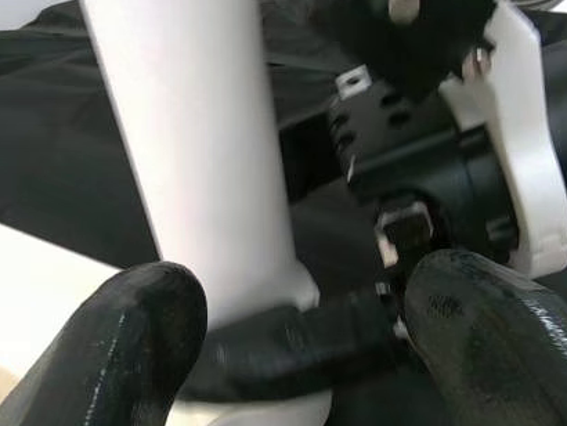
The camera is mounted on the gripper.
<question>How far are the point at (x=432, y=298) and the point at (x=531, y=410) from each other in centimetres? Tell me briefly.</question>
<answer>Best guess: 3.2 centimeters.</answer>
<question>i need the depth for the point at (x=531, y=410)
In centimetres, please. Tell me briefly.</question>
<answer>Somewhere near 6.4 centimeters.</answer>
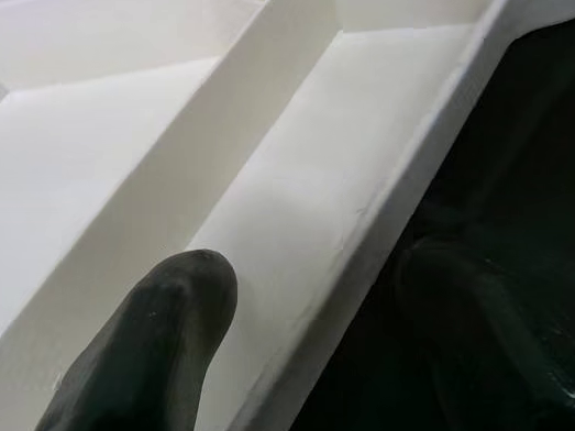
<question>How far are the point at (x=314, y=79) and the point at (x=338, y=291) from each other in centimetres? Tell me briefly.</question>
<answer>Best guess: 10.4 centimeters.</answer>
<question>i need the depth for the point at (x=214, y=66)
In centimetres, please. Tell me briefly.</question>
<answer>Somewhere near 14.1 centimeters.</answer>
